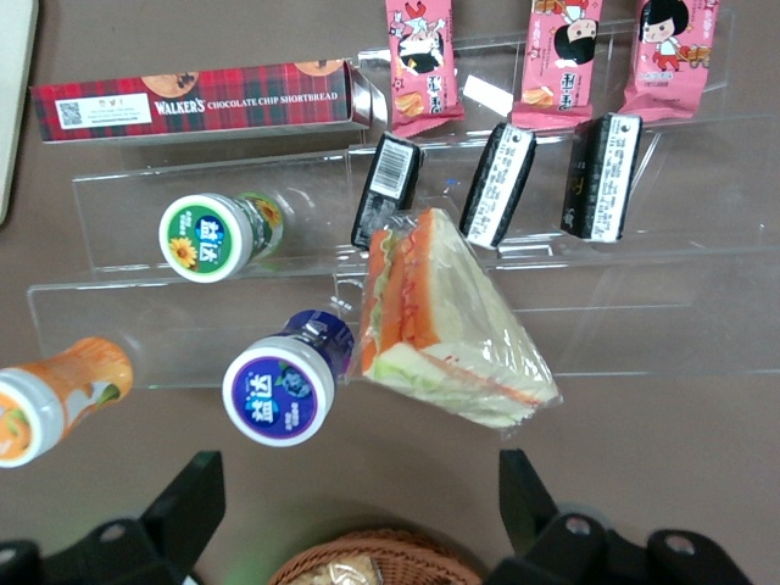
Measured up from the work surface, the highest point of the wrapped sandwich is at 0.259 m.
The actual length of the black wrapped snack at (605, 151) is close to 0.073 m.
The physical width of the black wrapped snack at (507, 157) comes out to 0.030 m.
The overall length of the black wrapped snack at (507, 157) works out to 0.072 m.
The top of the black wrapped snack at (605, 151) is 0.144 m above the work surface.
